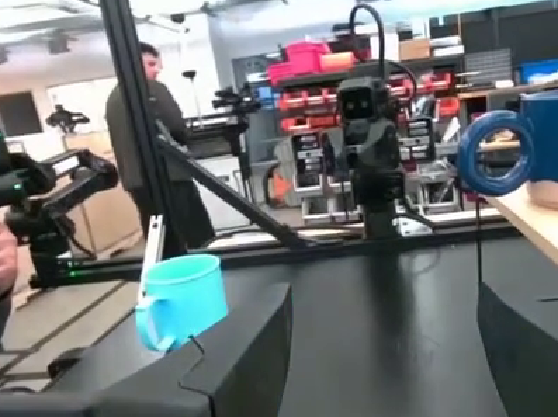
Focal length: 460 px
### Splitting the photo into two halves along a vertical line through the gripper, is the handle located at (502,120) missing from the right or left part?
Left

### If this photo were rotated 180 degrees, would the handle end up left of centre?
Yes

